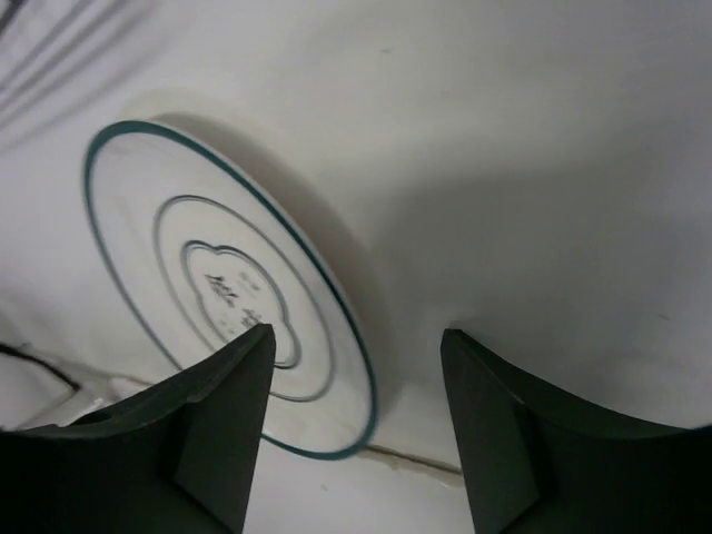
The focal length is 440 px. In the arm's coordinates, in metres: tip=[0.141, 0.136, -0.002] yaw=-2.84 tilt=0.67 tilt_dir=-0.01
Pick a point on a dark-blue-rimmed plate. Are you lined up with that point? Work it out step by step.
Dark-blue-rimmed plate: pixel (206, 260)
Going straight down, the gripper lands at: (380, 311)
Offset right in the image ≈ -0.097 m
Offset up in the image ≈ -0.017 m (measured in the arm's xy plane; from this camera angle, the point appears above the landing spot)
Image right, in the arm's axes = (cos(yaw), sin(yaw)) = (cos(-2.84), sin(-2.84)) = (-0.955, -0.297)
Image up, in the arm's axes = (-sin(yaw), cos(yaw)) = (0.297, -0.955)
Move = offset right · image right + offset up · image up = -0.097 · (-0.955, -0.297) + (-0.017) · (0.297, -0.955) = (0.088, 0.045) m
Goal = tip + move = (0.141, 0.136) + (0.088, 0.045) = (0.229, 0.181) m
Length of the move = √(0.088² + 0.045²) = 0.099 m
Lined up (within 0.02 m)? 0.099 ≥ 0.02, so no
